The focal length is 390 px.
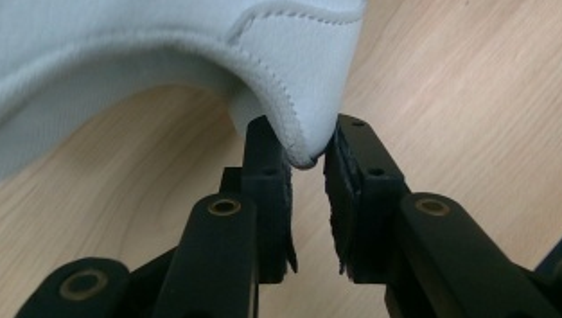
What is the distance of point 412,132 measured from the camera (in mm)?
157

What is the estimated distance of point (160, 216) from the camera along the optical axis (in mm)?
148

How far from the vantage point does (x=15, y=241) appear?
0.142 metres

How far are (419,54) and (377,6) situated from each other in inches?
0.99

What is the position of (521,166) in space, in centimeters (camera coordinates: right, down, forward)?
(10.1, 0.3, 16.4)

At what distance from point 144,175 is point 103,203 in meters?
0.019

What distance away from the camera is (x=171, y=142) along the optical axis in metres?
0.146

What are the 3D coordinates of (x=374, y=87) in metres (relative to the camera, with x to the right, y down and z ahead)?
(0.037, -0.028, 0.153)

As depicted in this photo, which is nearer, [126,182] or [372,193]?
[372,193]

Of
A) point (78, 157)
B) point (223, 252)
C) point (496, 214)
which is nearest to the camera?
point (223, 252)

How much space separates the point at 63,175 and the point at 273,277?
100mm

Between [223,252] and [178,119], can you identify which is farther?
[178,119]

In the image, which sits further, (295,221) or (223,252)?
(295,221)

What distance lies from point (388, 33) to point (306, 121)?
8.1cm

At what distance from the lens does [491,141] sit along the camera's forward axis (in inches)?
6.34

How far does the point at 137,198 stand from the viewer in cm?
14.6

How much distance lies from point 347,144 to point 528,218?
0.119 m

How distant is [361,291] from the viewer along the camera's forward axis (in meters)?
0.160

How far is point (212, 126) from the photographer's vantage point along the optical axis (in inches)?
5.80

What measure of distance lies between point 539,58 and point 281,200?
14.2cm

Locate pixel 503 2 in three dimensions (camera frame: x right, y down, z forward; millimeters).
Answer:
(90, -64, 157)

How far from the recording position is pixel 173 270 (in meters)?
0.059

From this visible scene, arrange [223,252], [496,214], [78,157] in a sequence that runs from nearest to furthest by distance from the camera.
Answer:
1. [223,252]
2. [78,157]
3. [496,214]
